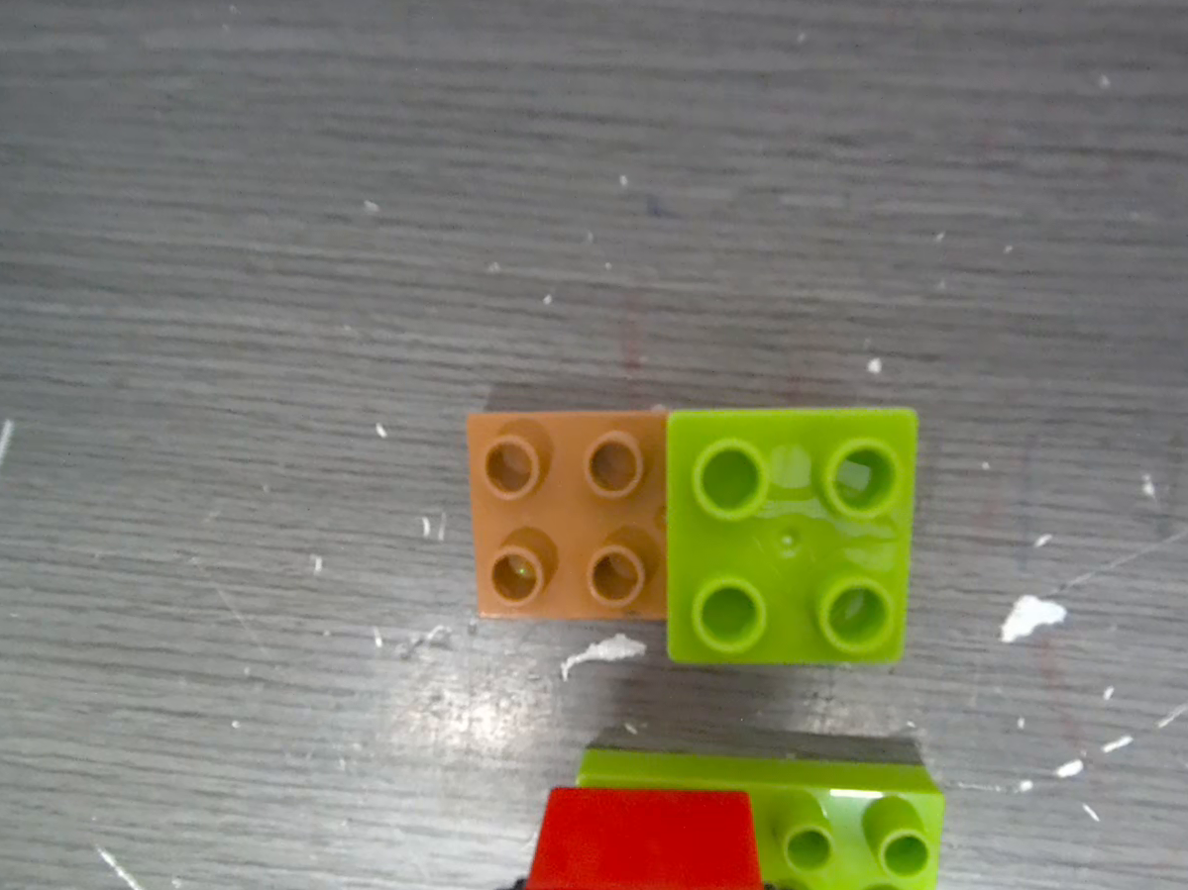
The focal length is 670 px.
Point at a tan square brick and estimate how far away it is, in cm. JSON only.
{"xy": [565, 515], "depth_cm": 10.4}
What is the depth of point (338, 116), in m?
0.105
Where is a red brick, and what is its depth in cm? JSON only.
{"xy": [641, 839], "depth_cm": 9.5}
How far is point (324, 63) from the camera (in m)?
0.104
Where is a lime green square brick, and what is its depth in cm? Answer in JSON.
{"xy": [793, 532], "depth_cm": 8.4}
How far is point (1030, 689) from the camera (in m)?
0.116
